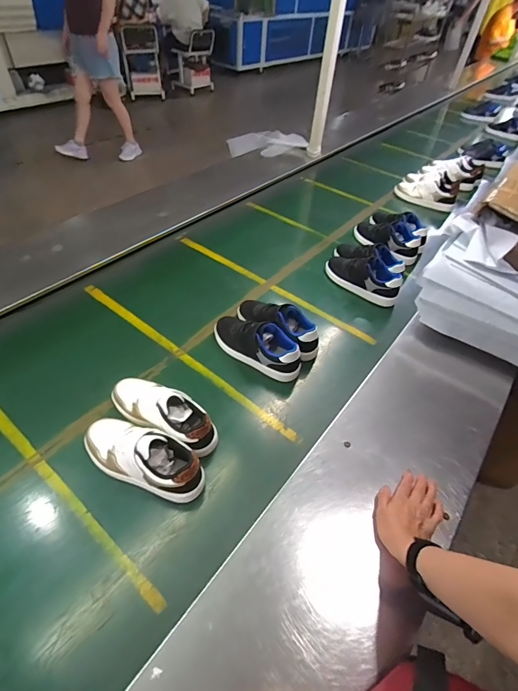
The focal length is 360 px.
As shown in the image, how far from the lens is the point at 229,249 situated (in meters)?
1.55

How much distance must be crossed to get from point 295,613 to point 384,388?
56.9 cm

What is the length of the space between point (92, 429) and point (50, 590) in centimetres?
25.3

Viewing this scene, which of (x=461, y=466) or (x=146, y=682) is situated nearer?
(x=146, y=682)

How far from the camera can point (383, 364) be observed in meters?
1.01

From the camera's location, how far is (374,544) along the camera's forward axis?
0.58 m

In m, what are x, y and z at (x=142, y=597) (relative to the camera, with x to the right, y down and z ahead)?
(-0.173, 0.375, 0.541)

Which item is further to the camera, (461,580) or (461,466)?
(461,466)

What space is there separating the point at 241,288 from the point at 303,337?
314 millimetres

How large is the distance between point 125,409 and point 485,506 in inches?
52.10

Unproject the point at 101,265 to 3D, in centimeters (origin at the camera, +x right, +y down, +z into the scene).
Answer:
(-47.5, -24.2, 109.5)

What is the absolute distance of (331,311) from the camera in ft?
3.68

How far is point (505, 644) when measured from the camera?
0.35m

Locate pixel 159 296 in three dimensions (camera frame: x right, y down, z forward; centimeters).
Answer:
(-29.2, -14.3, 106.2)

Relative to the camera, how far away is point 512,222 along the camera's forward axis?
827 millimetres

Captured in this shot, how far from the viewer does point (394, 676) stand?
411 millimetres

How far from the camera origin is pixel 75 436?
71.7 centimetres

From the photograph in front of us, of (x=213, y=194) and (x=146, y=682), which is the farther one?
(x=213, y=194)

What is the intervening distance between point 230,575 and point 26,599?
0.32 metres

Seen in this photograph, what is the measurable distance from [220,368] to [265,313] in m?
0.17

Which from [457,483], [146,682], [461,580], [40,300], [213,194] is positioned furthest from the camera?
[213,194]

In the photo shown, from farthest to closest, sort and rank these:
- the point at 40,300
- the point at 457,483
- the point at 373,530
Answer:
the point at 40,300
the point at 457,483
the point at 373,530

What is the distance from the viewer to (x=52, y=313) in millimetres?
959
